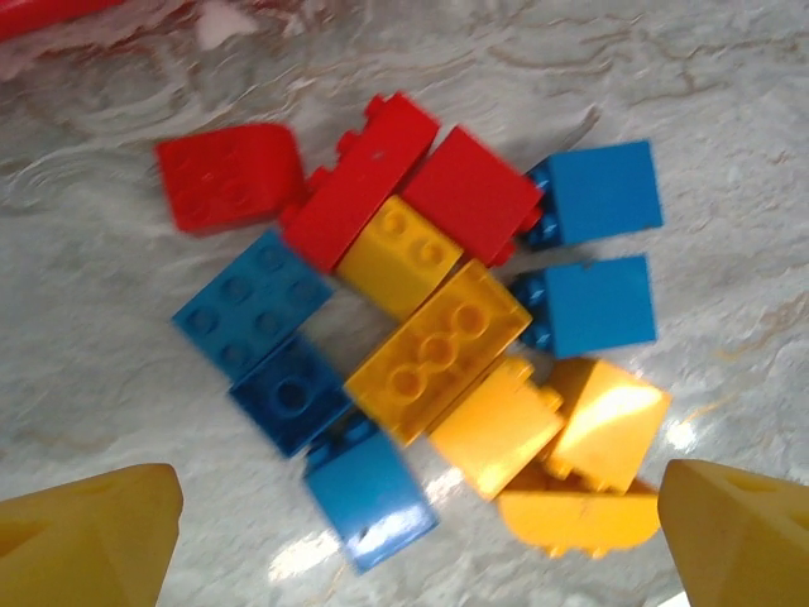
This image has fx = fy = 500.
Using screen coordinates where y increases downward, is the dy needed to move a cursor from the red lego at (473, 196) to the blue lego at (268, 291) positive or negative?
positive

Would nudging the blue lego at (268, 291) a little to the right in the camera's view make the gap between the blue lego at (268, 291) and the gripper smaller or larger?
smaller

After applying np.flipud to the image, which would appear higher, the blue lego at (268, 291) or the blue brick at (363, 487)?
the blue brick

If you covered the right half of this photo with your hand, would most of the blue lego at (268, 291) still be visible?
yes

